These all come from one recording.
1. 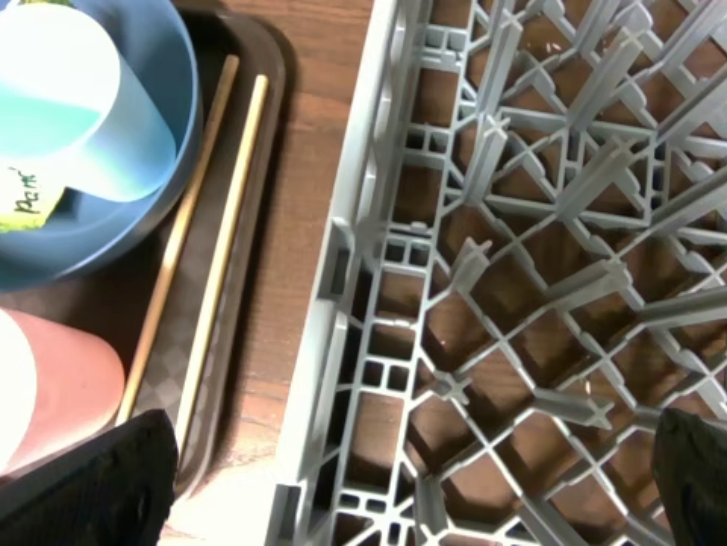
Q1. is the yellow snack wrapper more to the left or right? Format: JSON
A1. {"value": "left"}

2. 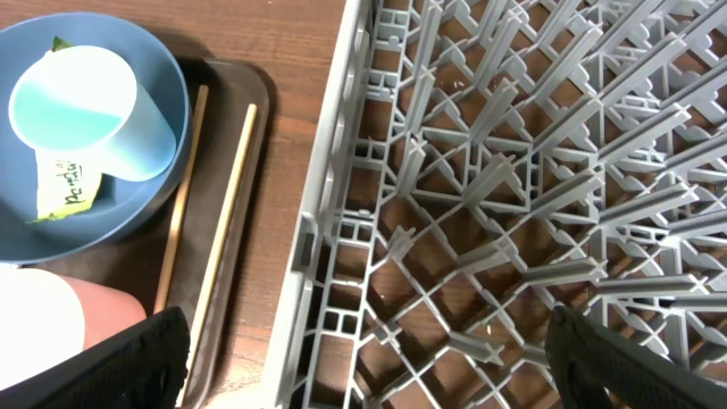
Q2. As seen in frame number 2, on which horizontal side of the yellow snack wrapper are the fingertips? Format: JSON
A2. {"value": "right"}

